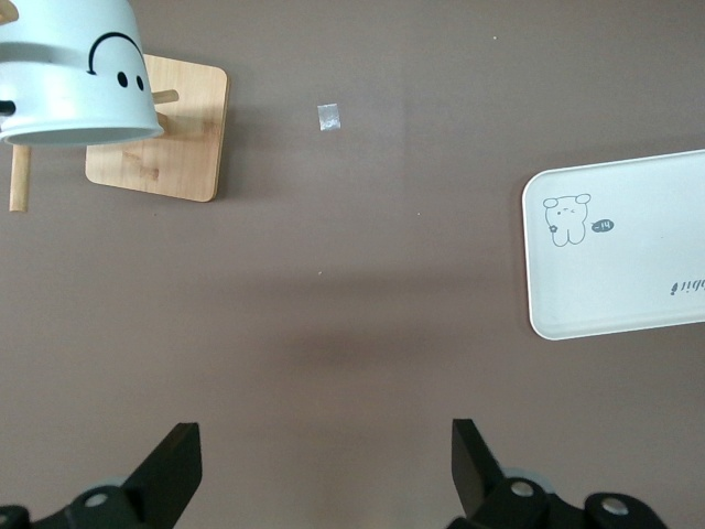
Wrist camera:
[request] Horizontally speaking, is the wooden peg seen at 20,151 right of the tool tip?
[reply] Nope.
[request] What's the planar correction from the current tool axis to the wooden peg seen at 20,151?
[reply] 226 mm left and 133 mm up.
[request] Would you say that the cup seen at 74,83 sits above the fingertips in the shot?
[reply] Yep.
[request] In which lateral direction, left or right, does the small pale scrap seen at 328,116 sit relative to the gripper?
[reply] Left.
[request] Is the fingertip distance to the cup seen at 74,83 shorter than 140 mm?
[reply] Nope.
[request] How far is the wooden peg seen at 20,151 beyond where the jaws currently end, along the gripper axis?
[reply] 145 mm.
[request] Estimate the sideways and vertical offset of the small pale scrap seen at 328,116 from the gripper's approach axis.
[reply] 23 mm left and 217 mm up.
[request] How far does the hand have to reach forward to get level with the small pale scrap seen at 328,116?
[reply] 375 mm.
